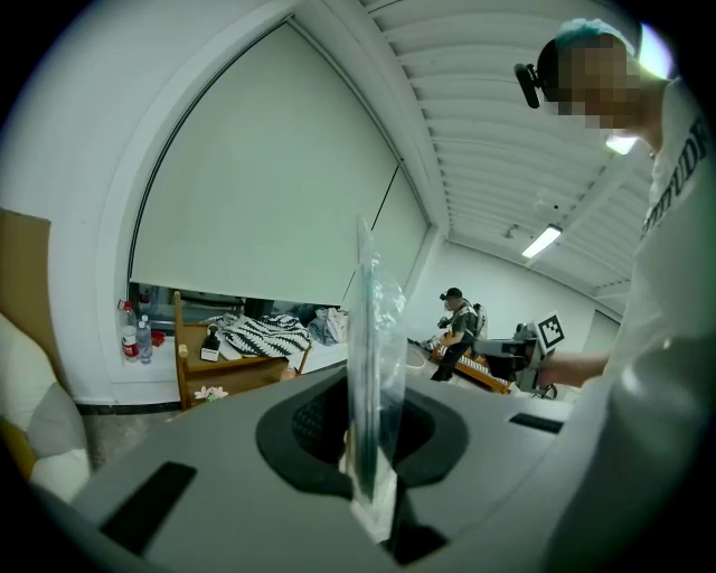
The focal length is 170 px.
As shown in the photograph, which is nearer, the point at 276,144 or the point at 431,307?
the point at 276,144

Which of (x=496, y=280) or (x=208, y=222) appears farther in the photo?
(x=496, y=280)

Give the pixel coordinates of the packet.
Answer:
[371,336]

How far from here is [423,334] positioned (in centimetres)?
383.3

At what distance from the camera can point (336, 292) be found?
68.95 inches

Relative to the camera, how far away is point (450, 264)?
375.1 centimetres

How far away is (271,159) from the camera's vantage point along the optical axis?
2.638ft

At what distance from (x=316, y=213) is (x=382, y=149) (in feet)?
3.38

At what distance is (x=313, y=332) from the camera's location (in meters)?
1.68

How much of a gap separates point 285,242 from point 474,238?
13.504 ft

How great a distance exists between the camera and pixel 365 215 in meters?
1.64

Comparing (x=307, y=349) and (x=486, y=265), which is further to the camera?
(x=486, y=265)

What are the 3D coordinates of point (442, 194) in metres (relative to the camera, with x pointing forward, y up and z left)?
(2.419, 1.551, -1.399)

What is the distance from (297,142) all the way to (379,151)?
934mm

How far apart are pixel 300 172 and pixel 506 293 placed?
4.35 metres

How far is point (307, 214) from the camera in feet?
3.79

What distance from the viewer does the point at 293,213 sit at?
1.07m

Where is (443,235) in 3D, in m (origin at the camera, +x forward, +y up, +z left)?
(3.562, 1.208, -1.974)
